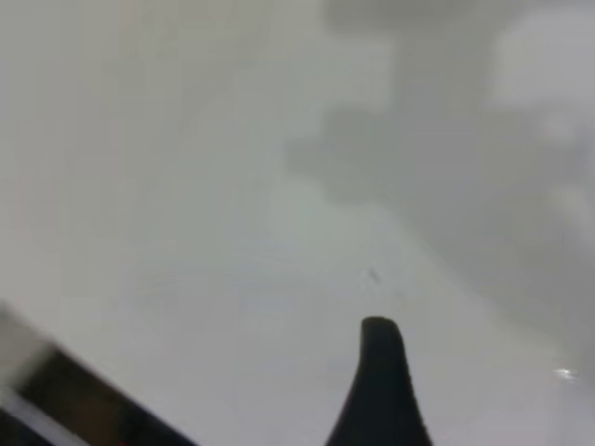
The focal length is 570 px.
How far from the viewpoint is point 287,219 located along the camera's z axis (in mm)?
371

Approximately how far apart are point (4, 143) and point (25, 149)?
0.054 ft

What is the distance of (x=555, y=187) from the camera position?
32.5cm

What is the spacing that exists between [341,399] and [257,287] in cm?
10.5

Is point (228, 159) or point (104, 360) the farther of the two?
point (104, 360)

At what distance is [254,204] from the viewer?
373 mm

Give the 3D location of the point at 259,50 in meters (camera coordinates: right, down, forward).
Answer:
(-0.026, -0.105, 0.334)

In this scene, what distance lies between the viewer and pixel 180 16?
0.337m

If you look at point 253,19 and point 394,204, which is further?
point 394,204

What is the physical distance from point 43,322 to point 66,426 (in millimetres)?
687

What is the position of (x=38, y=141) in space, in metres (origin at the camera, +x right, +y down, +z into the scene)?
(-0.180, -0.060, 0.391)

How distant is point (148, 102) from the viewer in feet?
1.188

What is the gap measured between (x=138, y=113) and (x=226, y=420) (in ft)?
0.805

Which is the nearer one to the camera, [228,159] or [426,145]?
[426,145]

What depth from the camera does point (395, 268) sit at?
1.205 ft

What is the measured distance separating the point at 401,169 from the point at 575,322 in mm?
144

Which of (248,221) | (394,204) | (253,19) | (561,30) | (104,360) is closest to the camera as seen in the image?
(561,30)

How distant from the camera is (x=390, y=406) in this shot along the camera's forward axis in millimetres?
92

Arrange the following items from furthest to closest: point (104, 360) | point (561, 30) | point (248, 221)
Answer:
point (104, 360) → point (248, 221) → point (561, 30)

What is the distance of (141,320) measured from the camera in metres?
0.432

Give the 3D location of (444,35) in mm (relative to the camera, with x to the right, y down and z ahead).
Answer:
(76, -104, 308)

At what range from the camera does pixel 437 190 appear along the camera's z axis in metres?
0.341

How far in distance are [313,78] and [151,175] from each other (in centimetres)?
12.9
